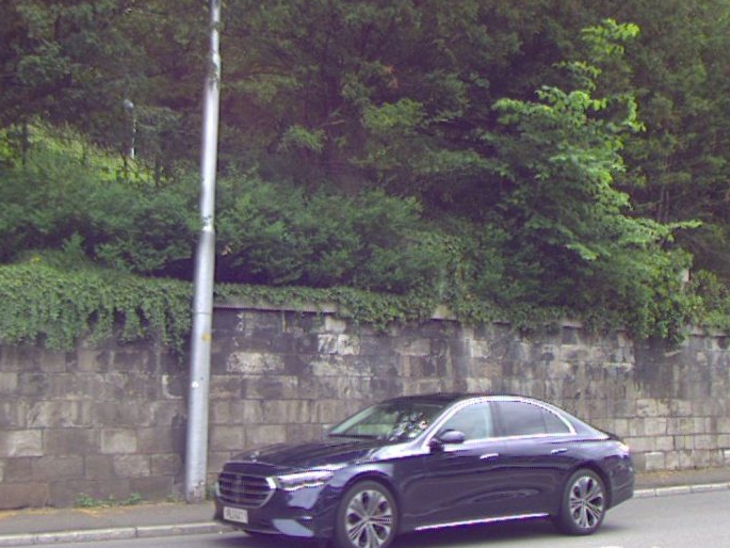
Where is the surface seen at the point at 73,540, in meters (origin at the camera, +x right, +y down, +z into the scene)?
(-2.80, 2.44, 9.66)

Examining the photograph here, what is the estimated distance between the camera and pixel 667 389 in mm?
19282

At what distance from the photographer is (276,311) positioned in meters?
13.7

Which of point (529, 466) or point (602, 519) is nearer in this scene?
point (529, 466)

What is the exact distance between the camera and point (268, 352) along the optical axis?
13610 millimetres

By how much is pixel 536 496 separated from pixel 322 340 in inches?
162

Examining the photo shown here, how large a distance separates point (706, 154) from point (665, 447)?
4987mm

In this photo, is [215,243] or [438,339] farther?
[438,339]

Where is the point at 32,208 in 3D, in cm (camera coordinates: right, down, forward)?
(-377, -72, 1162)

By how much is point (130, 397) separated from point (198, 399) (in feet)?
2.71

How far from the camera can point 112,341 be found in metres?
12.1

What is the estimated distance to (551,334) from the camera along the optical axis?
1721 centimetres

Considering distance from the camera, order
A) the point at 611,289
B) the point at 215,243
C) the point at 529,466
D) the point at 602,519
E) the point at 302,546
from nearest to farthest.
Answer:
the point at 302,546, the point at 529,466, the point at 602,519, the point at 215,243, the point at 611,289

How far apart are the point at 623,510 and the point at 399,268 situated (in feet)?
14.7

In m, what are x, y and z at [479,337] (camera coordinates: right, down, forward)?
(1.69, 0.94, 16.15)

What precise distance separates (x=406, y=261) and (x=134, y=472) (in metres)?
4.84

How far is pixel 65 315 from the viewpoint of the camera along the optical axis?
11.6 meters

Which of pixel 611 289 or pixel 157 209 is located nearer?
pixel 157 209

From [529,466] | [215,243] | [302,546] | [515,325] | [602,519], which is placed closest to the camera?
[302,546]

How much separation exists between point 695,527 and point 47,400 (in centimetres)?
722

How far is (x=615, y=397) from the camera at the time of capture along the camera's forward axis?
18182mm

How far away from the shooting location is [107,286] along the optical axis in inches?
471

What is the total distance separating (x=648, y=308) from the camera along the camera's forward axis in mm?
18623
